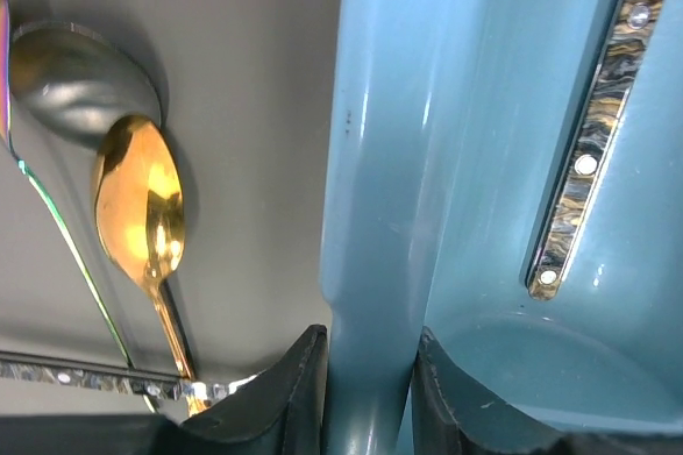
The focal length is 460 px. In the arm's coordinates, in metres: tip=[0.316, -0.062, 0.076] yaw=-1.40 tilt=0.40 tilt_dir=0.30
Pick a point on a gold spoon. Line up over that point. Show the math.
Gold spoon: at (135, 187)
Spot straight below the gripper: (368, 337)
Offset right in the image ~ -0.096 m
Offset up in the image ~ 0.036 m
Image right, in the arm's axes = (cos(yaw), sin(yaw)) = (cos(-1.40), sin(-1.40)) = (0.170, -0.985)
Image up, in the arm's axes = (-sin(yaw), cos(yaw)) = (0.985, 0.170)
Move = offset right * image right + offset up * image up = -0.096 * (0.170, -0.985) + 0.036 * (0.985, 0.170) = (0.019, 0.101) m
Goal = tip + move = (0.316, -0.062) + (0.019, 0.101) = (0.335, 0.039) m
Length of the move = sqrt(0.019**2 + 0.101**2) = 0.103 m
Lined up before the move (within 0.02 m)? 0.103 >= 0.02, so no
